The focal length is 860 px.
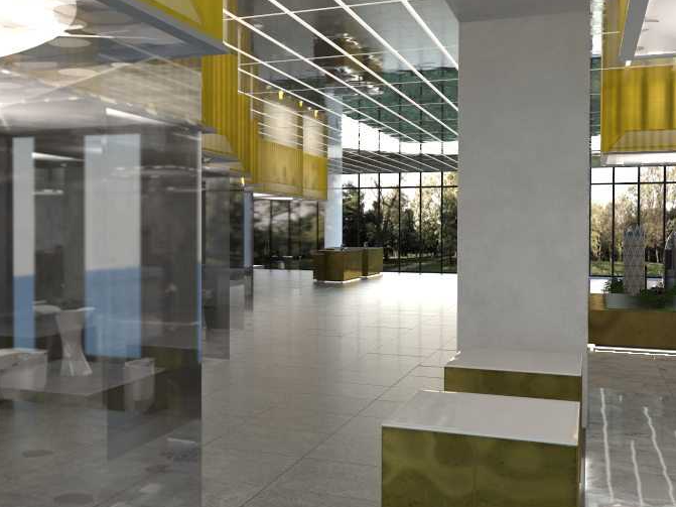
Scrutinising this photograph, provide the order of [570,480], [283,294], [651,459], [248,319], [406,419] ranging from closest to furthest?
[570,480] < [406,419] < [651,459] < [248,319] < [283,294]

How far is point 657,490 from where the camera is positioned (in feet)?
30.2

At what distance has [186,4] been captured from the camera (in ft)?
18.7

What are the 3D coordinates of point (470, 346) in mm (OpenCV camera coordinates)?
(1745, 1258, 12274)

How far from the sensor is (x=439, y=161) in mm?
44312

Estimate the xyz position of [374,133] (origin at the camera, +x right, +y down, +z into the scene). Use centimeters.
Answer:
(120, -420, 3085)

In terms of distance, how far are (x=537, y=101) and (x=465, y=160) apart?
1166 mm

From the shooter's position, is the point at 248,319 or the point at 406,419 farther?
the point at 248,319

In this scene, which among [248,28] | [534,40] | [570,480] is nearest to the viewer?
[570,480]

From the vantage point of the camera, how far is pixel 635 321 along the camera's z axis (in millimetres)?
19636

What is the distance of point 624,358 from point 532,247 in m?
7.47

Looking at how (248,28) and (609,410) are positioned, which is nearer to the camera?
(609,410)

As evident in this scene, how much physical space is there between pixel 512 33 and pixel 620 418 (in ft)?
17.7

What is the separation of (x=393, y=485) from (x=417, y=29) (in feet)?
33.2

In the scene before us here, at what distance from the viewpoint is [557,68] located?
39.0 feet

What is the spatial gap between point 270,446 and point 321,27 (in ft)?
24.3

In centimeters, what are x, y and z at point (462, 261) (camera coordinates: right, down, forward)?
(165, 11, 1226)

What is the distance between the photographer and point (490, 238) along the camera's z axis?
1217 cm

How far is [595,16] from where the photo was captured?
14.5 m

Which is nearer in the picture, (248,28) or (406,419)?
(406,419)

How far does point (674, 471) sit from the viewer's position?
32.8 ft

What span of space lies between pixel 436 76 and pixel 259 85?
3.95m

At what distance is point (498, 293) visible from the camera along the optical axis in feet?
39.9
